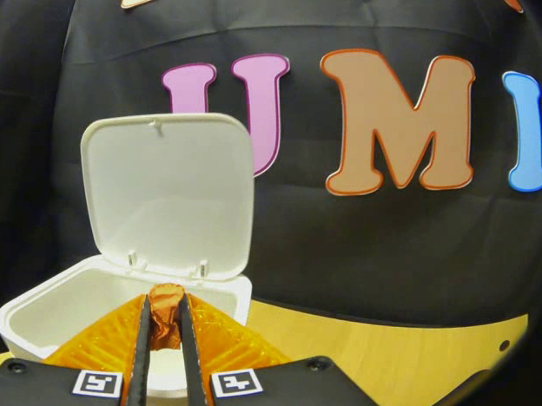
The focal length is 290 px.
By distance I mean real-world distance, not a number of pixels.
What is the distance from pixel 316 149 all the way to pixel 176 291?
20.70 inches

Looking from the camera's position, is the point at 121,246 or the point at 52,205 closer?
the point at 121,246

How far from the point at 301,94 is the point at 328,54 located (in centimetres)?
12.7

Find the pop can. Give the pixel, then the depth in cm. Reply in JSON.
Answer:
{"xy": [163, 316], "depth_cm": 12.1}

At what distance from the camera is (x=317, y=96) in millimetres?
580

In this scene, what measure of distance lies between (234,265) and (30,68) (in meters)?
0.99

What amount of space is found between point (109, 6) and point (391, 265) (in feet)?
3.95

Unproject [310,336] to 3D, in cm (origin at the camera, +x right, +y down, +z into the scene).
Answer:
(11.3, 31.8, 56.0)

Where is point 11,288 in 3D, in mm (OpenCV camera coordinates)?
(-855, 370, 643)

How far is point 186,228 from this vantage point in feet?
0.97

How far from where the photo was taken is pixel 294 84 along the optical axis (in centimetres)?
58.8

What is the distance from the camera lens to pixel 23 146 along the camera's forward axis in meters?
0.66

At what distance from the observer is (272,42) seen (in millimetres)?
570

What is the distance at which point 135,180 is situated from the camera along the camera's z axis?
0.915ft

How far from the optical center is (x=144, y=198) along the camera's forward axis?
0.29 metres

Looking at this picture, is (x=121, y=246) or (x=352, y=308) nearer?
(x=121, y=246)

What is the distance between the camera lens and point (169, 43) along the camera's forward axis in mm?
627

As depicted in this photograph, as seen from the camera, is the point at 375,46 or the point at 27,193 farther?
the point at 27,193
